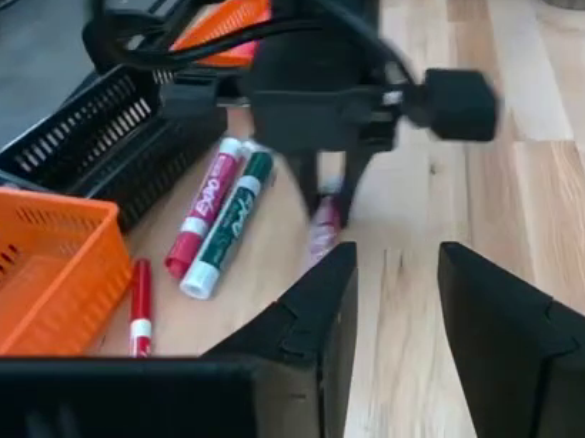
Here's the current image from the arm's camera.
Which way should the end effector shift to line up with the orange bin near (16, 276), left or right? Easy: left.
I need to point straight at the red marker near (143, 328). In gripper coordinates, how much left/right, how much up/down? Move 13 cm to the left and 11 cm down.
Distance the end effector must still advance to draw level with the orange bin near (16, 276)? About 17 cm, forward only.
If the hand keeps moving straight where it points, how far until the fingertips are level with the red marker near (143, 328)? Estimated 12 cm.
